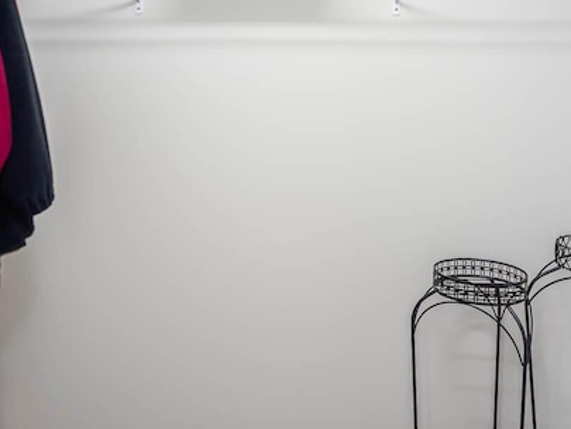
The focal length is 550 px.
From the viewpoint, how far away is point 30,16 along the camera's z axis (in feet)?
6.14

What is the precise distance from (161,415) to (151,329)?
0.31 m

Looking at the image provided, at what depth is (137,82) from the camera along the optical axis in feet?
6.24

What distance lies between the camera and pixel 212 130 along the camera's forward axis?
193 cm

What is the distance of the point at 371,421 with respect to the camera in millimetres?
2000

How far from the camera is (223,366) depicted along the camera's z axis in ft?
6.49

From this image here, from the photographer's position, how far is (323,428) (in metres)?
2.00

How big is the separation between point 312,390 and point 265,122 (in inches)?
38.1

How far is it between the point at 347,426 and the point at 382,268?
58 centimetres

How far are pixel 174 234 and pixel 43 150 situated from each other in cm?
73

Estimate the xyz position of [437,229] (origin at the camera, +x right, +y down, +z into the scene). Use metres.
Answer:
(0.53, 0.05, 1.97)

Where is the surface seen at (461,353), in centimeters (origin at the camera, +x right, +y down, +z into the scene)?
(63, 49, 200)

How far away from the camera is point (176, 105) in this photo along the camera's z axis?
1915 millimetres

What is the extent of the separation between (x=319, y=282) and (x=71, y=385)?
95 centimetres

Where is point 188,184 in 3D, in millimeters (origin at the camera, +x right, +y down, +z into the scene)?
(-343, -106, 1935)

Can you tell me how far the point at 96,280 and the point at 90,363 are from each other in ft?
0.98

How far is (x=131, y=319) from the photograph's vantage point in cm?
195

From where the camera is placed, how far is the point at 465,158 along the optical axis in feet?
6.44
